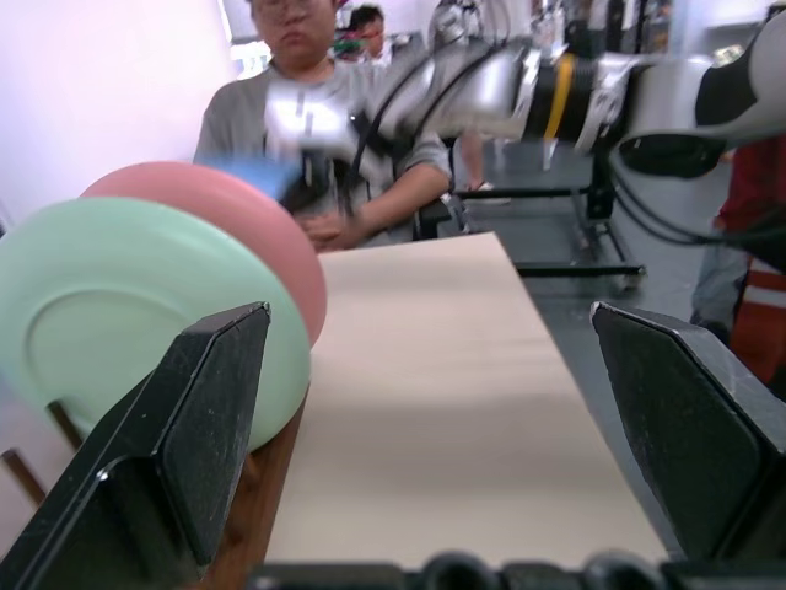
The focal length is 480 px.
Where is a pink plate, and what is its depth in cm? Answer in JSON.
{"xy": [200, 191], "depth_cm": 30.1}
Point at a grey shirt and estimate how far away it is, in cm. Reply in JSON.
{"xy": [233, 125], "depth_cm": 92.7}
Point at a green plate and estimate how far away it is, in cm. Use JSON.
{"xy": [107, 277], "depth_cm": 23.8}
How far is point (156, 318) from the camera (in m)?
0.25
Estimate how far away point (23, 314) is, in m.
0.25
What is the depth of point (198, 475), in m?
0.07
